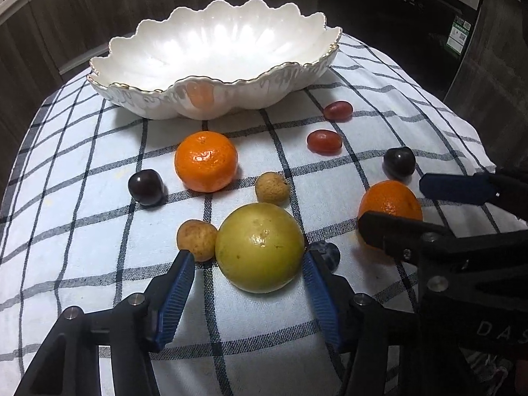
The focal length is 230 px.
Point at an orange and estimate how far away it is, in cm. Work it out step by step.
Pixel: (205, 157)
Opposite edges: (174, 161), (237, 161)
Size in the image = 237 − 174 = 63 px
Real size ≈ 4.2 cm
Depth = focal length × real size / size in the image = 230 × 4.2 / 63 = 15.3 cm
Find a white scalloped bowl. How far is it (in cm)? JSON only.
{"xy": [216, 60], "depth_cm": 27.3}
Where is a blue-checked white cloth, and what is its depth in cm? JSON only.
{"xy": [247, 361], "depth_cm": 10.6}
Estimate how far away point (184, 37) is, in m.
0.288
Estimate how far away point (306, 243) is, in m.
0.143
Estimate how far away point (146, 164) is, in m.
0.188
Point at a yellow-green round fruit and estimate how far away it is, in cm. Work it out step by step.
Pixel: (260, 240)
Opposite edges: (250, 292), (268, 203)
Size in the image = √((268 − 250)² + (292 − 203)²) = 91 px
Real size ≈ 4.5 cm
Depth = focal length × real size / size in the image = 230 × 4.5 / 91 = 11.4 cm
